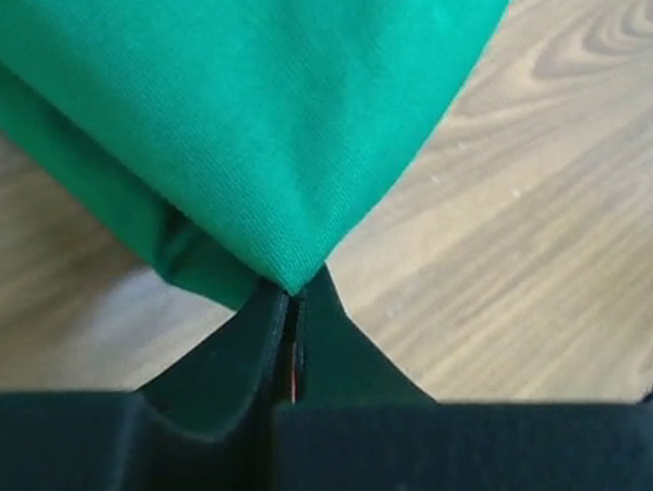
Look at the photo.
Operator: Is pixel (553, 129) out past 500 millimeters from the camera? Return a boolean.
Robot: false
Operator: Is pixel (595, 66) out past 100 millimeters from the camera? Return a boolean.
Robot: true
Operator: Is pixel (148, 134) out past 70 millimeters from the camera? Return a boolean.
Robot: true
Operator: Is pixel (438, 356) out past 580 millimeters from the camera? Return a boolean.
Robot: false
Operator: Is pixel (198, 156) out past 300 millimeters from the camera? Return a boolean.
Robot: false
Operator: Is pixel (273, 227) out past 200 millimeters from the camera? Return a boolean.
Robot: false
